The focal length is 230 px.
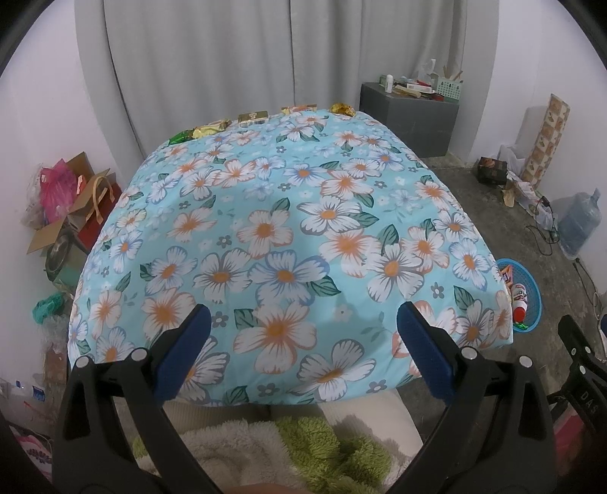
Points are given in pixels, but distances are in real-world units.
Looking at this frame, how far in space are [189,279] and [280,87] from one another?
3.720 feet

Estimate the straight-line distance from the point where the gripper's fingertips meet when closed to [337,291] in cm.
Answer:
8.9

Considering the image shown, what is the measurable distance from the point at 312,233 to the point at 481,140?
1.608 metres

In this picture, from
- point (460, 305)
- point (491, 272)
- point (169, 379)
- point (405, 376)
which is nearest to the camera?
point (169, 379)

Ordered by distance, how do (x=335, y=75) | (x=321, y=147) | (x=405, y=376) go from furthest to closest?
1. (x=335, y=75)
2. (x=321, y=147)
3. (x=405, y=376)

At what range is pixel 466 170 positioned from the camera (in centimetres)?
123.5

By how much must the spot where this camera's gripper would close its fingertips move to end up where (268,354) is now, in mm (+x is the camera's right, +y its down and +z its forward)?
(-30, 58, 44)

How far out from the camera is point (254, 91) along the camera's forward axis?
3.182 ft

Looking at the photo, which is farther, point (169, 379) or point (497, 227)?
point (497, 227)

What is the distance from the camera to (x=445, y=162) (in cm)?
127.7

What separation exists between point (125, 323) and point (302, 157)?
353 millimetres

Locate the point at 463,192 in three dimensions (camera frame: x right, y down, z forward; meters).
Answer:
(0.892, -0.276, 1.082)

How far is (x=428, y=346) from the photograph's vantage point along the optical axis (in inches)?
2.96

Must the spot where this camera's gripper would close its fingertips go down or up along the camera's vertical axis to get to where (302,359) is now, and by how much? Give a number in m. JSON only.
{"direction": "down", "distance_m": 0.060}

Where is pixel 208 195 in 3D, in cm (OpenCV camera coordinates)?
(-14.3, -6.7, 31.9)

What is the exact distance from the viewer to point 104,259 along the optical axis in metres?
0.249

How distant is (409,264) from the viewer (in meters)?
0.228

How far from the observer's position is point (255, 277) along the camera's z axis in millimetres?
228

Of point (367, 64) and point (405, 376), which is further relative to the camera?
point (367, 64)

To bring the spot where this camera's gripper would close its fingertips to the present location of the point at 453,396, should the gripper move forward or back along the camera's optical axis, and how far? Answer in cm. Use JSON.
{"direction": "back", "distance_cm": 8.0}

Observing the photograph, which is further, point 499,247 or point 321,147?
point 499,247

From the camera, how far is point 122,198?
0.346 metres

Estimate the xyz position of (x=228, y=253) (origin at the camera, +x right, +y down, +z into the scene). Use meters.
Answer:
(-0.085, 0.013, 0.249)

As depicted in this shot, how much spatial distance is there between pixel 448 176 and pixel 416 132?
32.9 cm

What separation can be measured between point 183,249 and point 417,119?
132.1 cm

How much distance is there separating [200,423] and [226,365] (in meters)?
0.084

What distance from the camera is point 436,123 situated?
110.9cm
